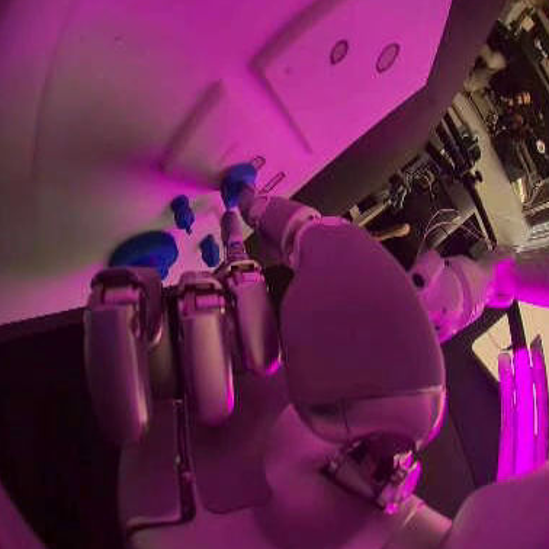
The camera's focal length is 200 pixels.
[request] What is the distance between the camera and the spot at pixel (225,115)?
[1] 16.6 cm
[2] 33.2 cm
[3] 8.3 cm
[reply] 3
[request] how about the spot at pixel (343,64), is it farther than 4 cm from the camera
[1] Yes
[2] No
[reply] 1
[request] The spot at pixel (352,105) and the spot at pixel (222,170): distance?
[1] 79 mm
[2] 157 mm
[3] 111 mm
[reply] 3
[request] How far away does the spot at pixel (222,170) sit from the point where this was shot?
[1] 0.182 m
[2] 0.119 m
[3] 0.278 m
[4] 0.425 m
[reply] 2
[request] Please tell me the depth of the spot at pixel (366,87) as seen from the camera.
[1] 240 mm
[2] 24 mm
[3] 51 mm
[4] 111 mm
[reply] 4
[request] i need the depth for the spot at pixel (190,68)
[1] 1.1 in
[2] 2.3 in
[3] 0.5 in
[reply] 2
